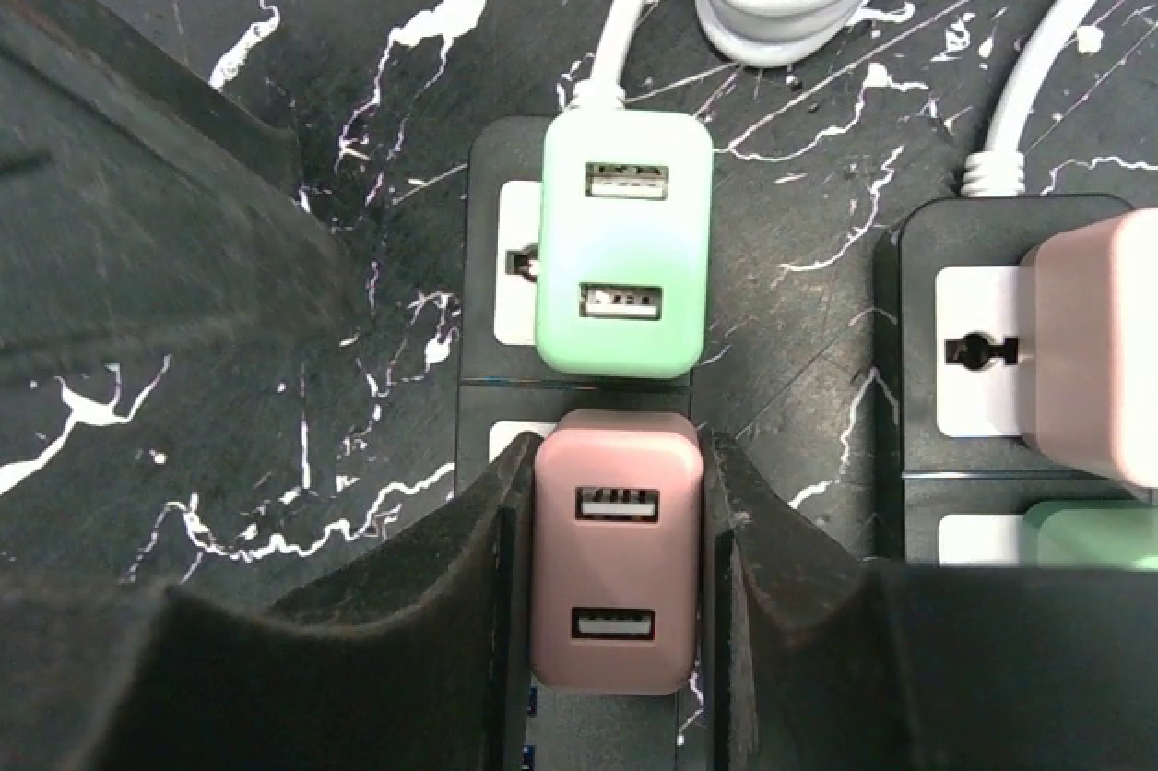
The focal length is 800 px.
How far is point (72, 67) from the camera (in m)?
0.079
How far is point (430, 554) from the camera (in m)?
0.094
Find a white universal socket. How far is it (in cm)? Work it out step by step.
Location: (519, 190)
Edge pixels: (512, 346), (520, 182)
Size in the image = sqrt((520 - 512)^2 + (346 - 182)^2) = 164 px
Physical size ≈ 3.4 cm
Distance = focal length * physical size / size in the image = 800 * 3.4 / 164 = 16.6 cm
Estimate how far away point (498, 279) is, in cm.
16.6
